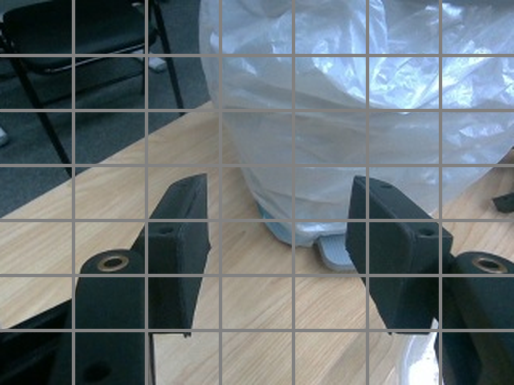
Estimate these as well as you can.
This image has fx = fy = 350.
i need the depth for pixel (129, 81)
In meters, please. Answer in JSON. {"result_m": 1.57}
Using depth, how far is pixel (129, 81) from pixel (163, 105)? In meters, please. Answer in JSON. {"result_m": 0.24}
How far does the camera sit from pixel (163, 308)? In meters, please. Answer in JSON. {"result_m": 0.08}
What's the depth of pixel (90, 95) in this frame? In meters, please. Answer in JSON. {"result_m": 1.49}
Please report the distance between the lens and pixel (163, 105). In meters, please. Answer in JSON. {"result_m": 1.47}
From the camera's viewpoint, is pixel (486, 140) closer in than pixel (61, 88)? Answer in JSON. {"result": true}
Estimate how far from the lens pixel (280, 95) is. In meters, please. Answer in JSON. {"result_m": 0.21}
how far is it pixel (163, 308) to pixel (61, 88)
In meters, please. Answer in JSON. {"result_m": 1.67}
